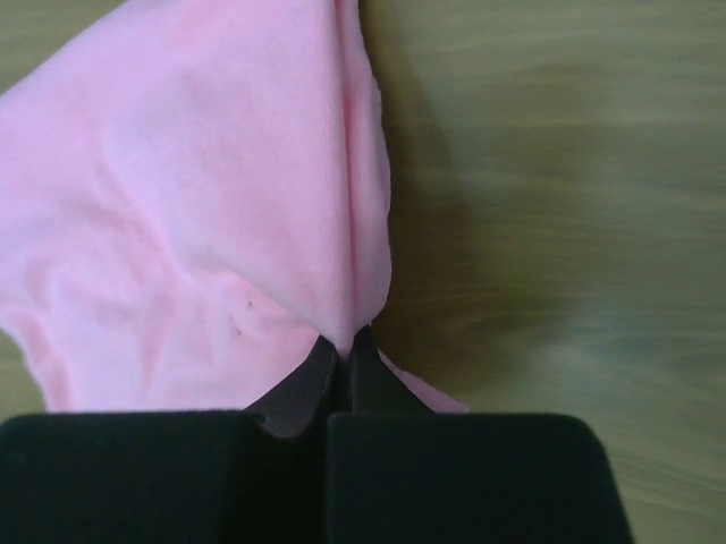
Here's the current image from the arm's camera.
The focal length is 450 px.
Camera-to-point at (x=690, y=145) range, in cm?
Answer:
About 13.8 cm.
is the point at (x=3, y=261) nearer to camera compared to the point at (x=681, y=120)
Reply YES or NO.
Answer:
NO.
In terms of distance to the camera, which is greater: the point at (x=456, y=389) or the point at (x=480, y=98)?
Answer:
The point at (x=456, y=389).
the depth at the point at (x=323, y=144), in cm?
Answer:
About 15.3 cm.
If you measured straight from the point at (x=681, y=120) to the point at (x=690, y=145) with a ruler, what would you get, in cm?
Answer:
About 0.8 cm.
How far does the point at (x=480, y=98) sit from the point at (x=456, y=389), in cm?
Answer:
About 11.3 cm.
Is it more than 40 cm from the camera to the point at (x=135, y=138)? Reply YES or NO.
Answer:
NO.
